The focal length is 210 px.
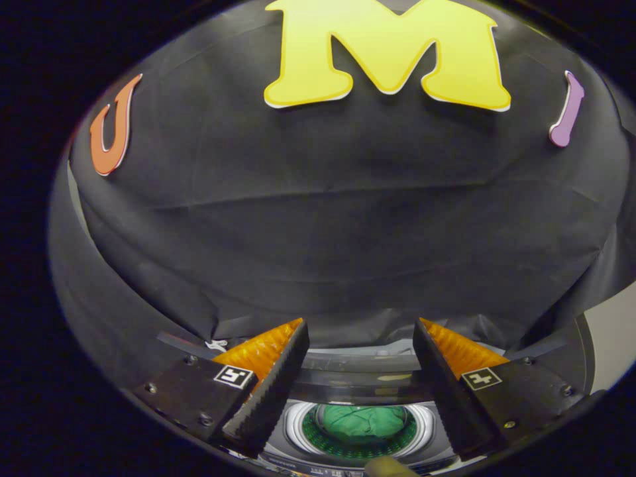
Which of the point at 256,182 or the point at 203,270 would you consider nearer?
the point at 256,182

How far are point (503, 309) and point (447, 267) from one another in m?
0.23

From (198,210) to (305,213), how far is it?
236 millimetres

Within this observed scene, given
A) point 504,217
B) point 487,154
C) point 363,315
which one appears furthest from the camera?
point 363,315

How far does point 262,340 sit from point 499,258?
51.8 cm

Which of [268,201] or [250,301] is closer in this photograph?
[268,201]

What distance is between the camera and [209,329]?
22.64 inches

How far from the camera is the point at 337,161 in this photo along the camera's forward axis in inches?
11.78

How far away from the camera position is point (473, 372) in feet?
0.18

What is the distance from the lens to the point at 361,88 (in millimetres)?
215

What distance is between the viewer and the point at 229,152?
0.30 m

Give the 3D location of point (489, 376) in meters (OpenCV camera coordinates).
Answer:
(0.065, 0.068, 0.047)

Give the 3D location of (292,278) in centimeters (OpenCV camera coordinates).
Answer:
(-5.9, 10.1, 46.7)

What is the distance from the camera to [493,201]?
0.29m

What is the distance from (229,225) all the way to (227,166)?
13.8cm

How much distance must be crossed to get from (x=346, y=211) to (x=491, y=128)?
0.30 meters

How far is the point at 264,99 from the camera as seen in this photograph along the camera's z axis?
241 millimetres

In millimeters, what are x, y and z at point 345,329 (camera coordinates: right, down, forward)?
(52, 233, 435)

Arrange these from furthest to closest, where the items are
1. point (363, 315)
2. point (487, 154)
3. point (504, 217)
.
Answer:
point (363, 315) > point (504, 217) > point (487, 154)

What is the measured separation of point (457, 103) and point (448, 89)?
3.1 cm

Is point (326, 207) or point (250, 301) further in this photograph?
point (250, 301)

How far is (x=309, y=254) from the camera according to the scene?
1.404 feet

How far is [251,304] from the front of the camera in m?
0.51
